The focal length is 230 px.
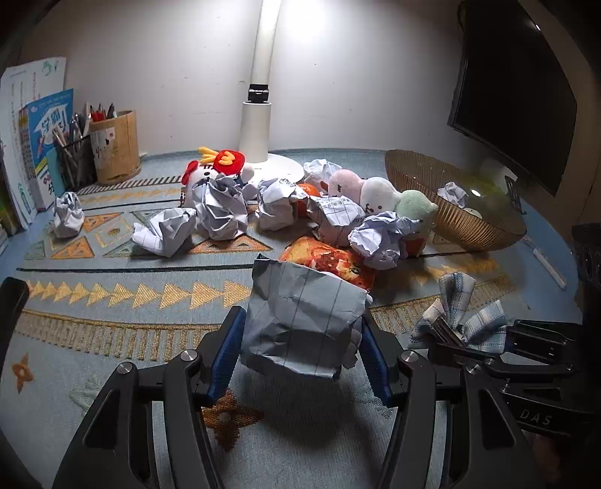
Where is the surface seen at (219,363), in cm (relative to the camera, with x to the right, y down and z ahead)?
(-2.9, 4.2, 7.5)

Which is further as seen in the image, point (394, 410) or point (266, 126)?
point (266, 126)

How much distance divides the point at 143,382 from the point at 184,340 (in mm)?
83

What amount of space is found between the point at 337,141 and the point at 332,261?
34.6cm

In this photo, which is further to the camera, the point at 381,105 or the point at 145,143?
the point at 381,105

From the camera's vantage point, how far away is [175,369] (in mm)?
66

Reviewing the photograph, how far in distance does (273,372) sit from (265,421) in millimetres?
46

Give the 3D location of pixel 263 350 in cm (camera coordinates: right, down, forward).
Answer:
(-1.5, 4.5, 9.7)

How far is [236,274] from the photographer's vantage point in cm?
19.6

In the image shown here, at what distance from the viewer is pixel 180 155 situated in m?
0.384

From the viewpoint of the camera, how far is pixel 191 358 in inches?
2.83

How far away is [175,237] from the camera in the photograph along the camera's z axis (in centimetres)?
18.5

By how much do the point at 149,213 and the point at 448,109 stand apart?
662 millimetres

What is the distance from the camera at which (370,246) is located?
17.1 cm

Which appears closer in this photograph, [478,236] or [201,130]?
[478,236]

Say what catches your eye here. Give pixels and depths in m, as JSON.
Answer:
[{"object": "orange printed pouch", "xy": [330, 263], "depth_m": 0.189}, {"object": "patterned blue-and-orange woven mat", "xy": [124, 300], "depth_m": 0.151}]

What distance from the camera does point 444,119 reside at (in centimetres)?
42.2

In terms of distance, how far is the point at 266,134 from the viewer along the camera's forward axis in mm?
338
